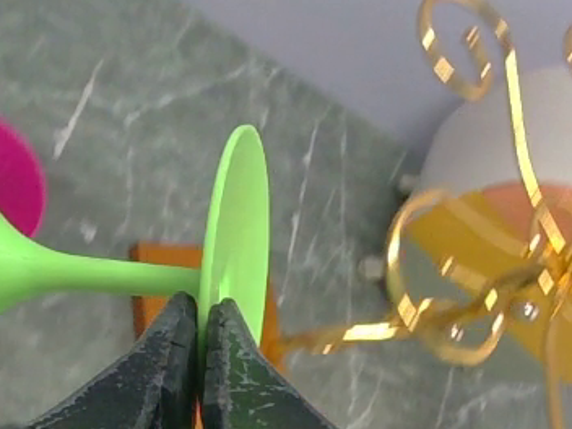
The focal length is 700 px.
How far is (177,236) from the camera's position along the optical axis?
57.3cm

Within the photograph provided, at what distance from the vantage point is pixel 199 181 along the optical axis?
0.606 meters

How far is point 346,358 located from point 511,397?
224 mm

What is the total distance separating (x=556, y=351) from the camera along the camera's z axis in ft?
2.032

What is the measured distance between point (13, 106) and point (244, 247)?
42.2 cm

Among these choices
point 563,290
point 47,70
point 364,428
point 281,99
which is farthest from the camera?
point 281,99

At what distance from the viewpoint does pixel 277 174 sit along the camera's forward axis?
665 mm

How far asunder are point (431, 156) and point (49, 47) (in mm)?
356

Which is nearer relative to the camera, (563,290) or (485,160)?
(563,290)

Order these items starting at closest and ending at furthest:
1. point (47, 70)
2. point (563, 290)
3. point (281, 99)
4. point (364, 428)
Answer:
point (563, 290) < point (47, 70) < point (364, 428) < point (281, 99)

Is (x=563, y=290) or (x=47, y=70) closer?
(x=563, y=290)

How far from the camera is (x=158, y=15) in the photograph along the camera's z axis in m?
0.651

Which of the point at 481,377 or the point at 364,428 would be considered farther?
the point at 481,377

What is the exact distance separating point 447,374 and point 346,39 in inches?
13.56

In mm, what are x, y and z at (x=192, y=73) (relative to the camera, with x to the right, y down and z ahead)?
(-88, -130, 647)

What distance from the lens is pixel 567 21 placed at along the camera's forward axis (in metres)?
0.639

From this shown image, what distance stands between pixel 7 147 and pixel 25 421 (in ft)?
0.676

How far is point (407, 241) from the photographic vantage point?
23.71 inches

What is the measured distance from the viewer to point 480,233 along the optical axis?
0.560 metres

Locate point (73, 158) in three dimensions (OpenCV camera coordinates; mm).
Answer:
(-167, -44, 542)

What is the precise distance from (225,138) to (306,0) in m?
0.153

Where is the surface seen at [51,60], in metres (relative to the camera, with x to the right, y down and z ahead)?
(-0.192, -0.125, 0.561)

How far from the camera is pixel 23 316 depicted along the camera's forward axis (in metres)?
0.471
